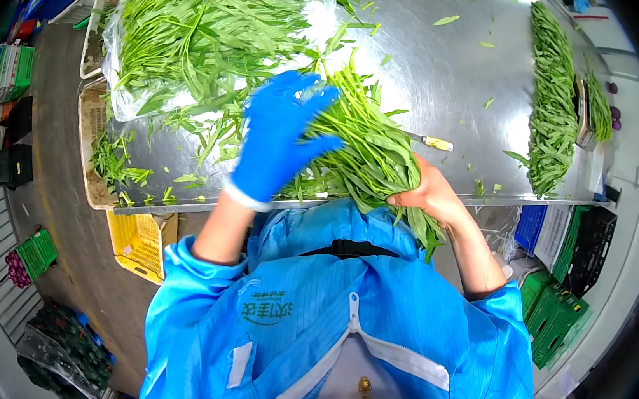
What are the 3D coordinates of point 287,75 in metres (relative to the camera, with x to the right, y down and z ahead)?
(-0.068, -0.274, 0.475)

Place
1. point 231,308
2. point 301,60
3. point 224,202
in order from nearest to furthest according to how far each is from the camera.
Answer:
point 231,308, point 224,202, point 301,60

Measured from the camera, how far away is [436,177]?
0.318 meters

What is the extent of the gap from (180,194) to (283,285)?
48.1cm

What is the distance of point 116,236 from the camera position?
39.91 inches

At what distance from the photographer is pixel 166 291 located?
25.3cm

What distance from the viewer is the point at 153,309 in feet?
0.842

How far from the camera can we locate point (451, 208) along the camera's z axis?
1.002 feet

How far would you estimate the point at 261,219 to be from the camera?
686mm

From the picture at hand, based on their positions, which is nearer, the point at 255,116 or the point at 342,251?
the point at 255,116

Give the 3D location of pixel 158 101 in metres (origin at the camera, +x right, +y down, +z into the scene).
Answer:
(-0.388, -0.248, 0.452)

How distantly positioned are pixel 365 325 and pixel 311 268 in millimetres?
91

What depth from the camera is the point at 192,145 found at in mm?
531

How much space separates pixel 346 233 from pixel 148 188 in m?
0.564

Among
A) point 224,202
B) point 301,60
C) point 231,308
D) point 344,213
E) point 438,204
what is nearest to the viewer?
point 231,308

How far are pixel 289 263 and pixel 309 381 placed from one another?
14.4 centimetres

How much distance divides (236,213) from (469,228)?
12.68 inches

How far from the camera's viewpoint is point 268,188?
264mm

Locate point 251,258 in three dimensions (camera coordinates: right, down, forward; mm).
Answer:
(-161, 140, 536)

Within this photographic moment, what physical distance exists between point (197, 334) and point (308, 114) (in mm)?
260

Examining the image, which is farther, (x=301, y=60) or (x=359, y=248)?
(x=301, y=60)

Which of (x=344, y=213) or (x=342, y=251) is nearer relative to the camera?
(x=342, y=251)

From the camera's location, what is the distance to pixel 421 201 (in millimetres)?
315
